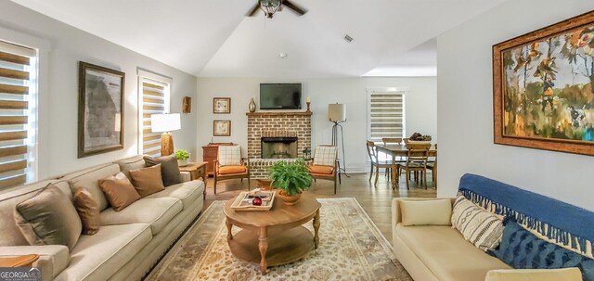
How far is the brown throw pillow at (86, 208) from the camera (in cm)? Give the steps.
Edges: (79, 187), (93, 234)
Actual size ≈ 40.1 cm
Size in the image = √((93 − 79)² + (234 − 187)²) = 49 px
Focal length ≈ 270 px
Distance from the camera = focal length × actual size / size in the image = 270 × 40.1 / 49 = 221.0 cm
